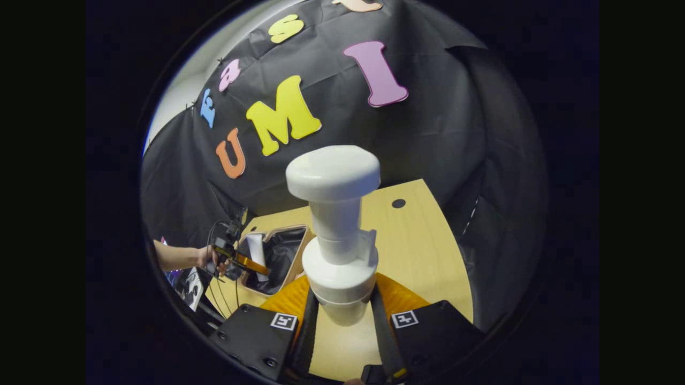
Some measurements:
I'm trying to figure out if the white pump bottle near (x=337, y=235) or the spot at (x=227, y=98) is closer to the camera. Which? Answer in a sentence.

Measured from the camera, the closer of the white pump bottle near (x=337, y=235) and the spot at (x=227, y=98) is the white pump bottle near (x=337, y=235).

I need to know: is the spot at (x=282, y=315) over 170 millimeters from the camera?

no

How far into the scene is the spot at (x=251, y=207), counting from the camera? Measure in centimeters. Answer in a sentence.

The range from the camera to the spot at (x=251, y=207) is 109.0 centimeters.

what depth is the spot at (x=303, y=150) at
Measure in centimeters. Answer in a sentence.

From where the picture was taken, the spot at (x=303, y=150) is about 76.5 centimeters away.

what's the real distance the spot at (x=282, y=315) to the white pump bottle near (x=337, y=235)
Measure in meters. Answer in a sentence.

In the real scene, the spot at (x=282, y=315) and the white pump bottle near (x=337, y=235) are separated by 0.059 meters, point to point.

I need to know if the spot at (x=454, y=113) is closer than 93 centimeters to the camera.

yes

